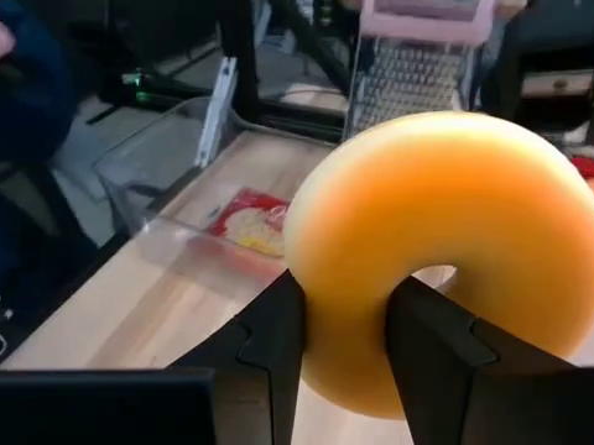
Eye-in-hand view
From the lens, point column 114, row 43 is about 62.9 cm away.
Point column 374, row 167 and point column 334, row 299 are 3.1 cm apart.
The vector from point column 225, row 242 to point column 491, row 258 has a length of 27.0 cm.
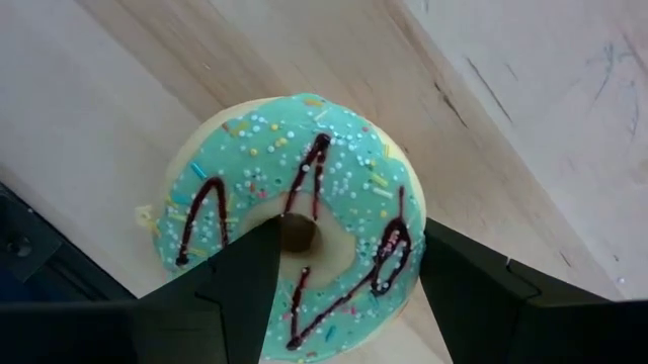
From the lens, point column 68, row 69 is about 10.4 cm away.
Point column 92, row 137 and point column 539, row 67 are 14.8 cm apart.
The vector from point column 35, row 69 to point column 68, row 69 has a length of 1.0 cm.
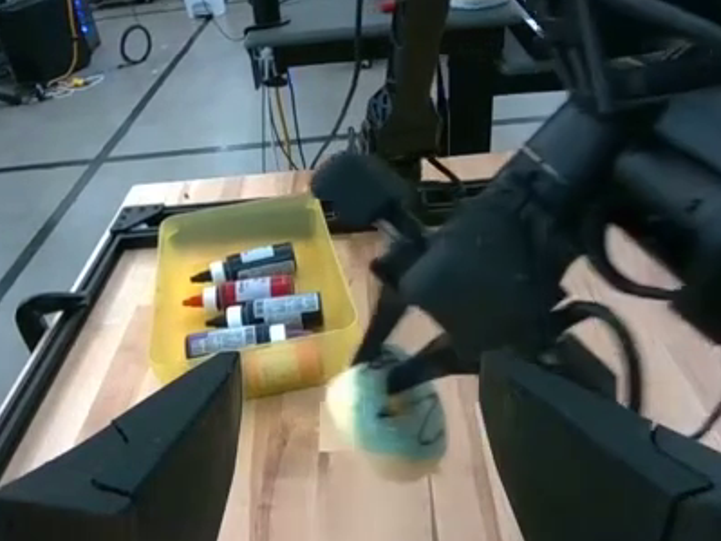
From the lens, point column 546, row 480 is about 8.6 cm away.
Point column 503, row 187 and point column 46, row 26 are 455.6 cm apart.
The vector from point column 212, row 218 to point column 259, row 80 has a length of 49.3 cm.
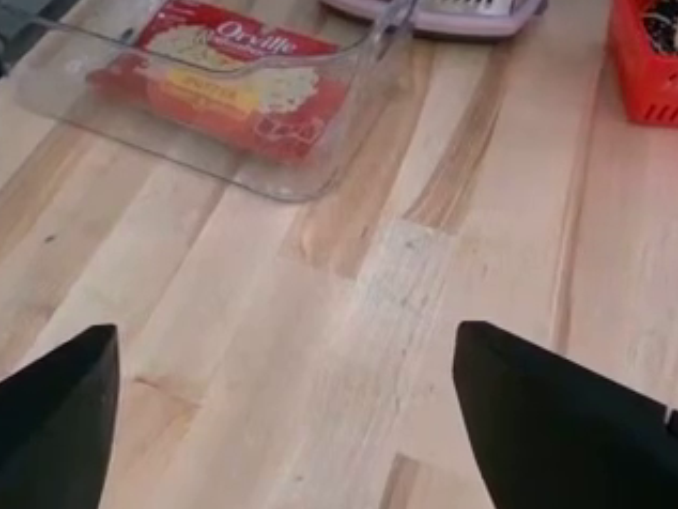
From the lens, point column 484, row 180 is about 41.2 cm away.
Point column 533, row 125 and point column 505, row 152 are 3.3 cm apart.
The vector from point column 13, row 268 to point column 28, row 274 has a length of 1.0 cm.
